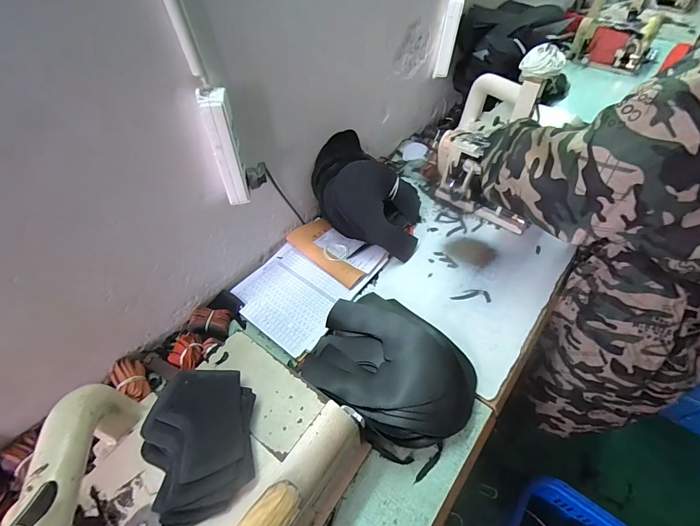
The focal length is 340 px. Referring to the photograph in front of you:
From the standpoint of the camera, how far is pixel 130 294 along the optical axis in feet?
1.761

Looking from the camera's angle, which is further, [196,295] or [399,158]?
[399,158]

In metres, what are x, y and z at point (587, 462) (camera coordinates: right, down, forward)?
(0.824, 0.693, 1.189)

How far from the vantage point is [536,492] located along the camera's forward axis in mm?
861

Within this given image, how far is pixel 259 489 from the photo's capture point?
0.378 metres

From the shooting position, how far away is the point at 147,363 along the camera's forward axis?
1.973 ft

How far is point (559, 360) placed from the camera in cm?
74.0

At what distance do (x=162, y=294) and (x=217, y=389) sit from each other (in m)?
0.246

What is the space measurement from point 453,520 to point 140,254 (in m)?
1.179

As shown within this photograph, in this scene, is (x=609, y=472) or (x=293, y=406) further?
(x=609, y=472)

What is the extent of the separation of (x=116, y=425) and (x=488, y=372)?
55.7 cm

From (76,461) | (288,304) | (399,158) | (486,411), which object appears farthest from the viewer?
(399,158)

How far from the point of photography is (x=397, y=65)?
2.694ft

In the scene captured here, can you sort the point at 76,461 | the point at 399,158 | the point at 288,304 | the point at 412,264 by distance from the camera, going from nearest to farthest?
the point at 76,461 → the point at 288,304 → the point at 412,264 → the point at 399,158

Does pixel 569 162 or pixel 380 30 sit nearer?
pixel 569 162

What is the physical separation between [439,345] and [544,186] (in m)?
0.304

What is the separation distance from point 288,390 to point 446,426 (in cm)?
25.3

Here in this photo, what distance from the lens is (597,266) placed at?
663mm

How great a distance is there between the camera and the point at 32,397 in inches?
19.50

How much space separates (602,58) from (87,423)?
190.4 cm

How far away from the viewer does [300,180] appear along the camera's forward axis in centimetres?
76.0

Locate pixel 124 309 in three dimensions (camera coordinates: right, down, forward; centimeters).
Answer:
(-35.8, 7.4, 54.4)

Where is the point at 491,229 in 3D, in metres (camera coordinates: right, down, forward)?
(0.344, -0.080, 0.831)
